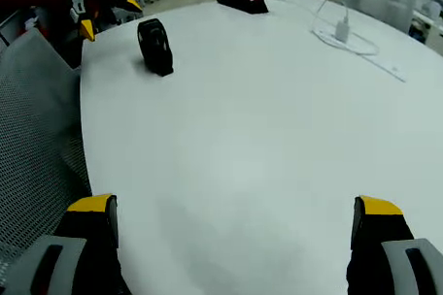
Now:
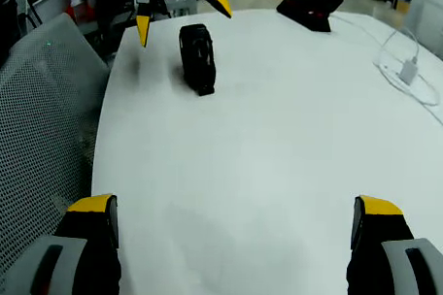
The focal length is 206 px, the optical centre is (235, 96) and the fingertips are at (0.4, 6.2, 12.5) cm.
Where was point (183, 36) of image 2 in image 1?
[141, 30]
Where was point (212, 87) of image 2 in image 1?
[171, 67]
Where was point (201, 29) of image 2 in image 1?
[155, 22]
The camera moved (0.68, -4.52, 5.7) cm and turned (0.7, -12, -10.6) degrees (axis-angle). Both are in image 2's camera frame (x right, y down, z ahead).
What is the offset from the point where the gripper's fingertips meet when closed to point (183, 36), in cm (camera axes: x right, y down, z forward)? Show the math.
In image 1: (141, 30)
Lens distortion: too large to triangulate
Depth ~ 30.8 cm
Right of the camera ~ -8.2 cm
Down from the camera ~ -9.4 cm
From the fingertips = (right, down, depth) - fingertips = (-8.2, -9.4, 30.8) - (0.4, 6.2, 12.5) = (-8.6, -15.6, 18.3) cm
Would closing now pinch that exact spot? no
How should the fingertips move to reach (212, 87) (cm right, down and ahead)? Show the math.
In image 1: (171, 67)
Lens distortion: too large to triangulate
Depth ~ 31.2 cm
Right of the camera = (x - centre x) * depth / focal length = (212 - 235) * 31.2 / 206 = -3.5 cm
Down from the camera = (y - centre y) * depth / focal length = (87 - 96) * 31.2 / 206 = -1.4 cm
From the fingertips = (right, down, depth) - fingertips = (-3.5, -1.4, 31.2) - (0.4, 6.2, 12.5) = (-3.9, -7.6, 18.7) cm
Would closing now pinch that exact spot? no
